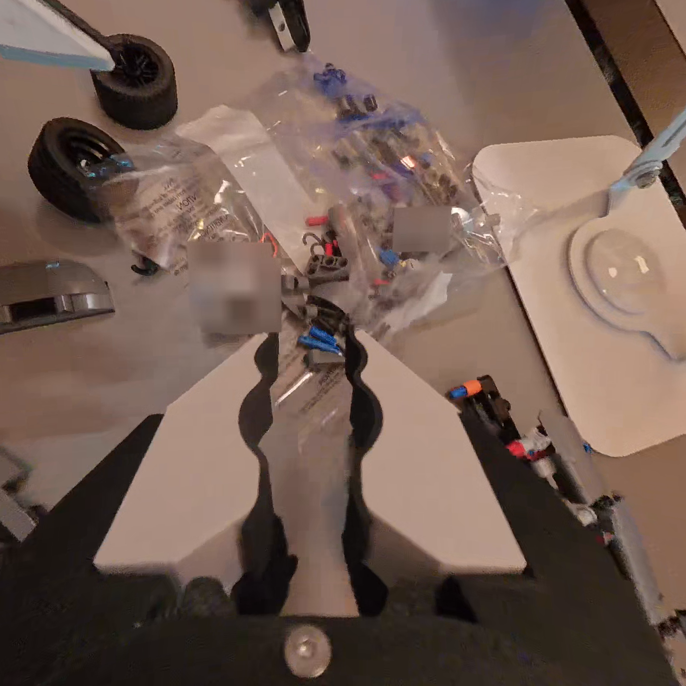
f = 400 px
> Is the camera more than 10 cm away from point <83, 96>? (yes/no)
Yes
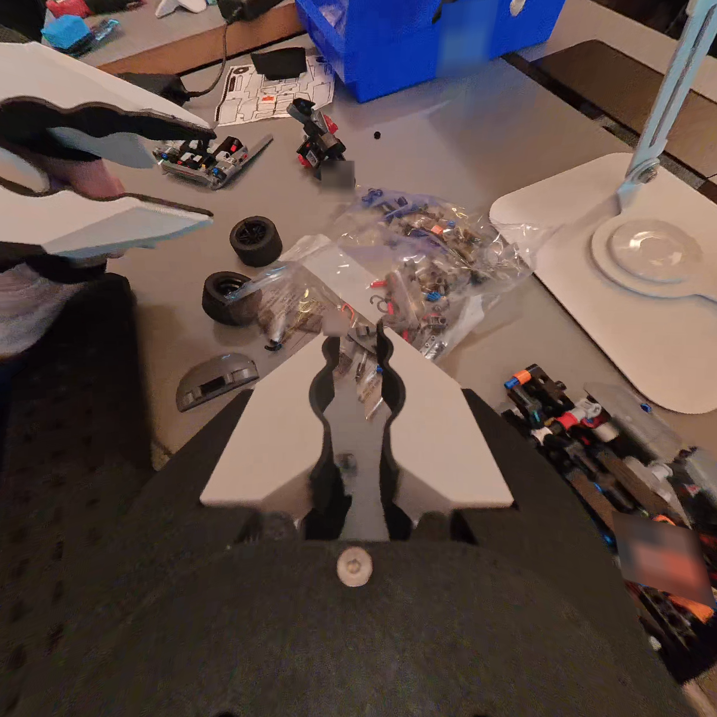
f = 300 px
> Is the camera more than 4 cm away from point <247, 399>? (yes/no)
Yes
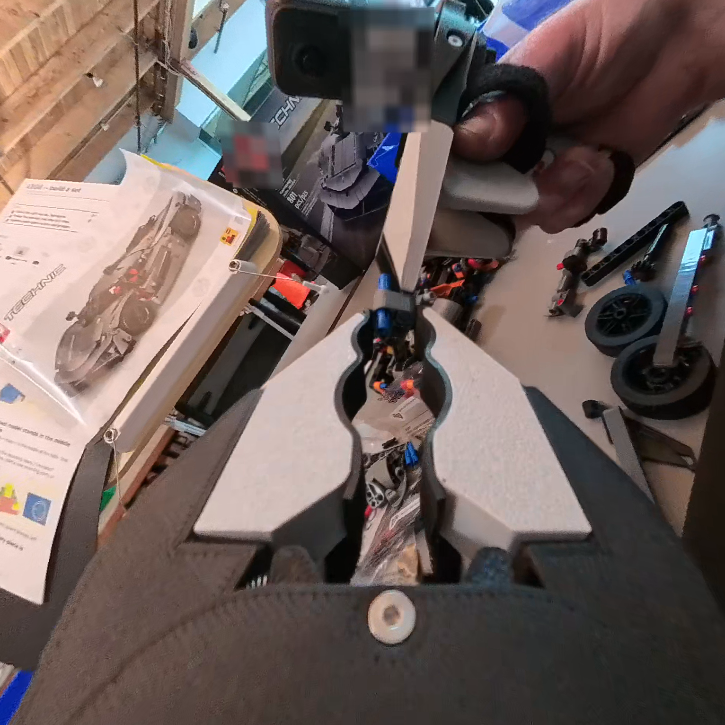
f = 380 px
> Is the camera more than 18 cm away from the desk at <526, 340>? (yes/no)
Yes
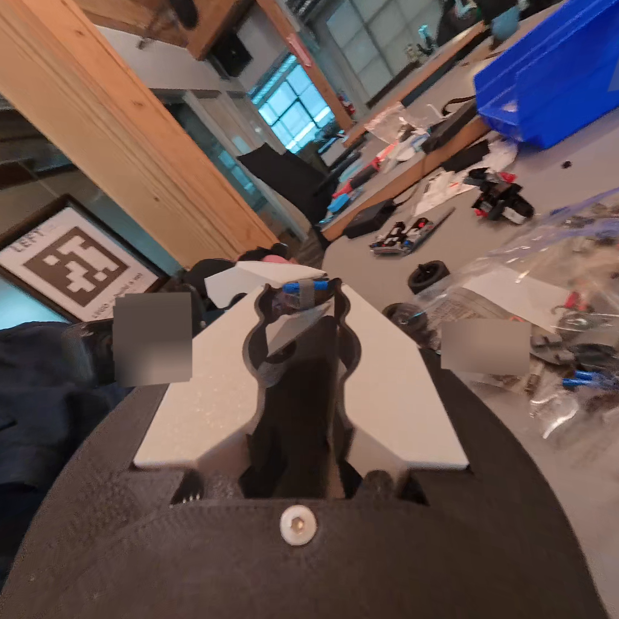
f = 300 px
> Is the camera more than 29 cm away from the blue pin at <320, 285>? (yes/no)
No
